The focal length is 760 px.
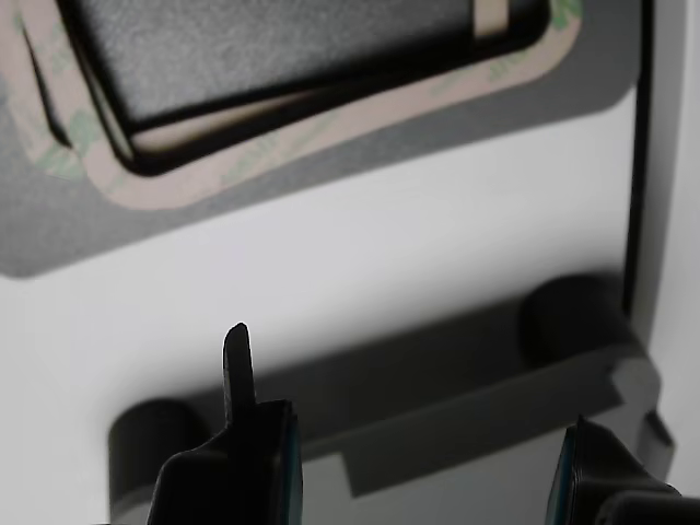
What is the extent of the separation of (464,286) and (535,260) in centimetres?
3.2

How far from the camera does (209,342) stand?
29.2 centimetres

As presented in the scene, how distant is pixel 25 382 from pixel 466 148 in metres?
0.20

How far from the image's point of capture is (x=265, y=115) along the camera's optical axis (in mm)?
233

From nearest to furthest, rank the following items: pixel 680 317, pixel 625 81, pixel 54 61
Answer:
pixel 54 61 < pixel 625 81 < pixel 680 317

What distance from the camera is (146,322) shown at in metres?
0.28

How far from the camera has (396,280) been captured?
11.61 inches

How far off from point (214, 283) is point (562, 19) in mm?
156

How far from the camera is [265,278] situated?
0.28 meters

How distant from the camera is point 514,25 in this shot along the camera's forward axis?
0.752 feet

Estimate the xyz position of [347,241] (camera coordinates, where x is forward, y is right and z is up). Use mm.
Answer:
(278, -6, 14)

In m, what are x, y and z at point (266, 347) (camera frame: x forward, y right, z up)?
(0.300, -0.038, -0.027)

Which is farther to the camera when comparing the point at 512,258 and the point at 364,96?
the point at 512,258

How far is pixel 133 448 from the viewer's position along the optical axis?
0.960 ft

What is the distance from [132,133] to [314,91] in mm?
60

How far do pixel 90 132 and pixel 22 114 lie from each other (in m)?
0.03

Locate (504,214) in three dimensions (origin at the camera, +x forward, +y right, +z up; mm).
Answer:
(287, 55, 25)

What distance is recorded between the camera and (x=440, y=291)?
30.4 centimetres

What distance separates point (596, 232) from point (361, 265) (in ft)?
0.33

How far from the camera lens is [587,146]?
27.6 centimetres

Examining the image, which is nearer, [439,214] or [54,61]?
[54,61]

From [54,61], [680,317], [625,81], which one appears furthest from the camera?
[680,317]
